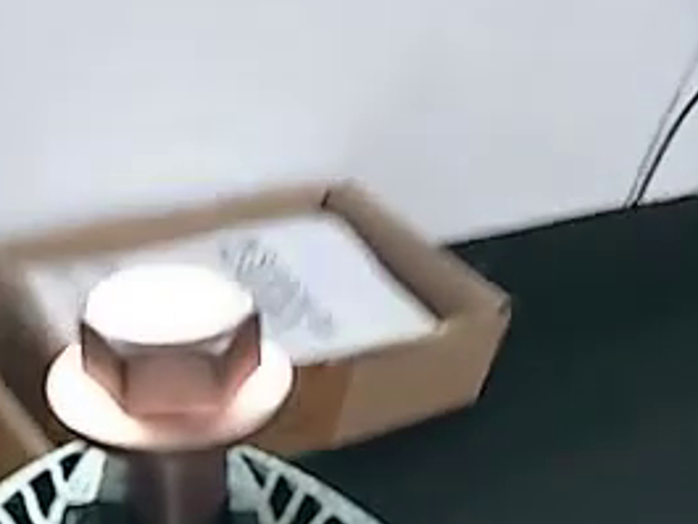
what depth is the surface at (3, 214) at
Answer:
18in
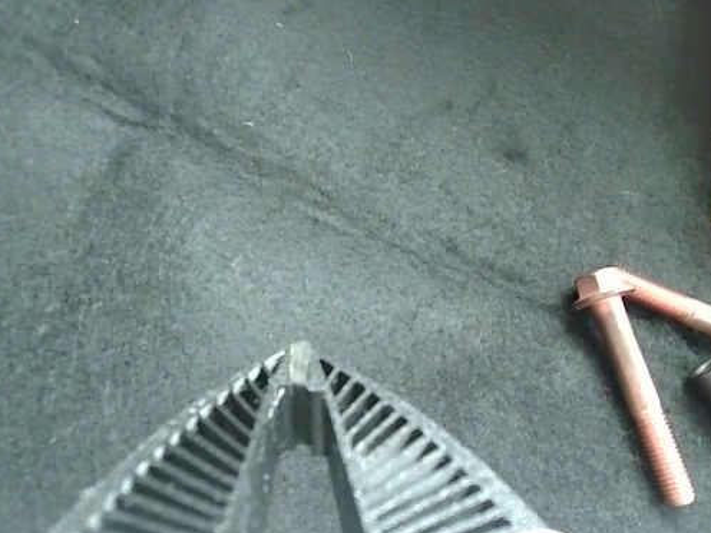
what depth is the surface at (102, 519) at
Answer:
3in
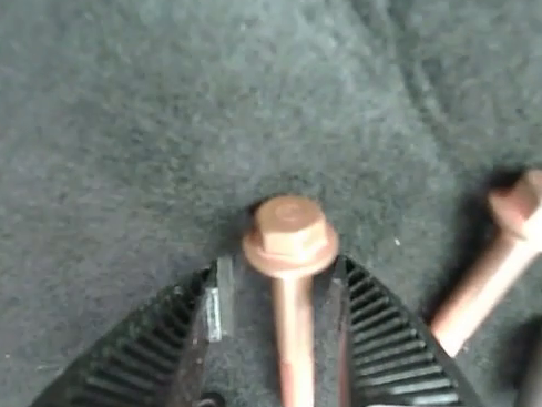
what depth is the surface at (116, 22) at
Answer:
4in
